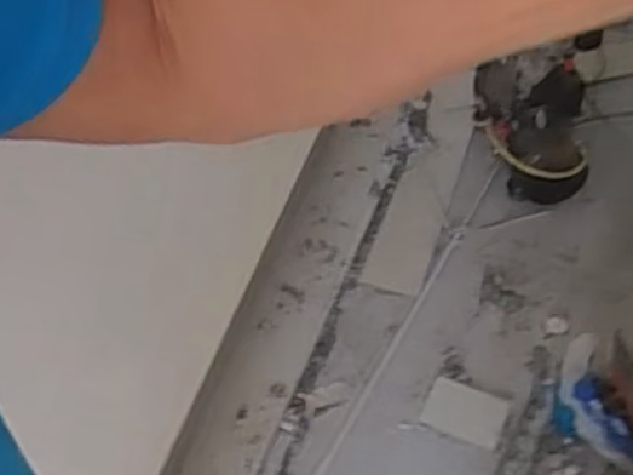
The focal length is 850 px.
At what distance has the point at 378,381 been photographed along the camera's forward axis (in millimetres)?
1719

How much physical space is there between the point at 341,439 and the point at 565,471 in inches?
16.40

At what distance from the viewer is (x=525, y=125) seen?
203.9cm

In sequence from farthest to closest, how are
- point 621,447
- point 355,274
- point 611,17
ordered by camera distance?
point 355,274 > point 621,447 > point 611,17

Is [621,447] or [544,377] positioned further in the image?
[544,377]

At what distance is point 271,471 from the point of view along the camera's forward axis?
1.557m

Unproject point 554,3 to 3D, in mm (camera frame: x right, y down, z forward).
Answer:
(80, -79, 284)

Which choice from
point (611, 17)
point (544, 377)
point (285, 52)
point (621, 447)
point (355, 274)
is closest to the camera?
point (611, 17)

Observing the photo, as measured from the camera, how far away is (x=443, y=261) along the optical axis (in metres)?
1.963

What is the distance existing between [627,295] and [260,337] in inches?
32.20

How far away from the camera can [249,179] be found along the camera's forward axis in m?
1.602

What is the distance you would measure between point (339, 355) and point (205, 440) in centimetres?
34.9

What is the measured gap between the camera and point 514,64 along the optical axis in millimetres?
2031

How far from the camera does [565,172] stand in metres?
1.831

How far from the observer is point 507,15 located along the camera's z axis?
11.52 inches

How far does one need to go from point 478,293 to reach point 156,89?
1.630 meters

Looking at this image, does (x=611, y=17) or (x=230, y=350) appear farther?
(x=230, y=350)

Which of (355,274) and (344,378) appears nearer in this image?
(344,378)

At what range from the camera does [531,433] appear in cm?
160.9

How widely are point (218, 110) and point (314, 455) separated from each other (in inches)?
52.56

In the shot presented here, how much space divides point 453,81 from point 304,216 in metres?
0.672

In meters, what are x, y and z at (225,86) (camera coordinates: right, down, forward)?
(-0.035, -0.058, 0.328)

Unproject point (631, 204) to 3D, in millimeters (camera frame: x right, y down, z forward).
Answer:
(803, -85, 2146)
